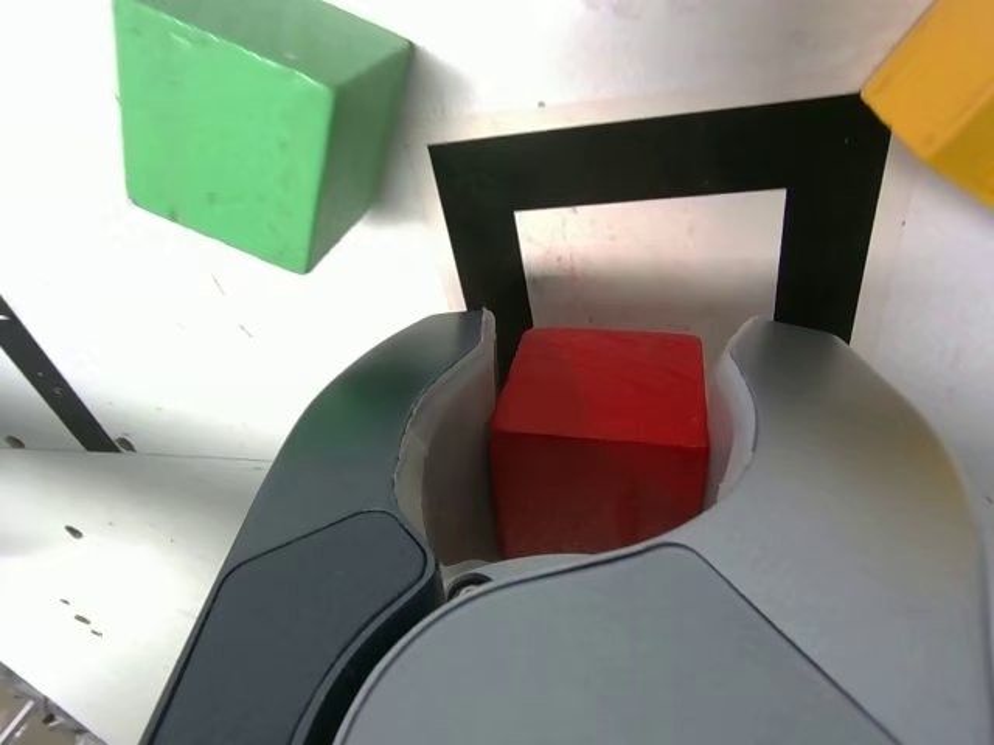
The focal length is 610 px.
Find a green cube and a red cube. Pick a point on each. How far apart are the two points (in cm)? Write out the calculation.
Green cube: at (260, 104), depth ~ 10.4 cm
Red cube: at (598, 426), depth ~ 11.1 cm
Gap across the image ~ 8.2 cm
Depth gap = 11.1 - 10.4 = 0.7 cm
Distance = sqrt(gap across the image**2 + depth gap**2) = sqrt(8.2**2 + 0.7**2) = 8.2 cm
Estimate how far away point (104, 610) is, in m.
0.369
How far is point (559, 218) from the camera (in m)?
0.146
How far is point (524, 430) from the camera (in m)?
0.111
